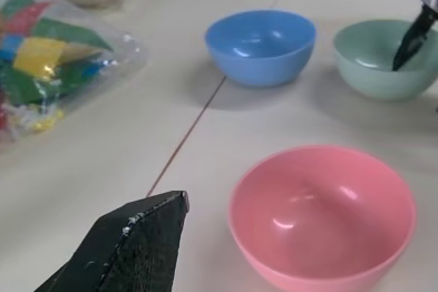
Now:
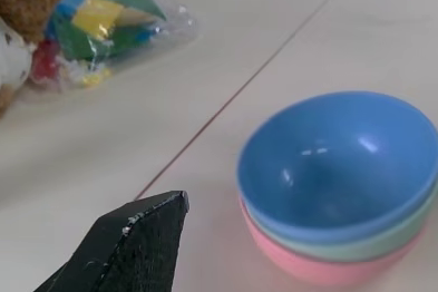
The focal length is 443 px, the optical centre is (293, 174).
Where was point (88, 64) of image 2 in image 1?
[38, 107]
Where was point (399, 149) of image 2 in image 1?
moved
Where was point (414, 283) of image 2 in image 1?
[406, 280]
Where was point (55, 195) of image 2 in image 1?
[29, 252]
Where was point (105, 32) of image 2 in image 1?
[51, 72]
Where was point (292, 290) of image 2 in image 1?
out of view
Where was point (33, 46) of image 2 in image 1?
out of view
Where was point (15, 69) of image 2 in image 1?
out of view
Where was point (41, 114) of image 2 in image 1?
out of view
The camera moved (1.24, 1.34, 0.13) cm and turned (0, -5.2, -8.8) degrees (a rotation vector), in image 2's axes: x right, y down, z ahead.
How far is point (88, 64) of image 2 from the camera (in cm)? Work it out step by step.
Match in image 1: (38, 107)
Lens distortion: small
With the camera's turn undone = (38, 107) rotated by (0, 5.2, 8.8) degrees = (101, 76)
Shift in x = 101 - 88 = 13 px
Pixels from centre = 101 - 293 = -192 px
Depth = (focal length × move right - pixels from centre × move ahead) / shift = (443 × 1.24 - (-192) × 0.13) / 13 = (549.32 - (-24.96)) / 13 = 574.28 / 13 = 44.2 cm
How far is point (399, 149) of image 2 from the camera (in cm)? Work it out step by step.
Match in image 1: it moved, so can't triangulate
Depth ≈ 30.2 cm
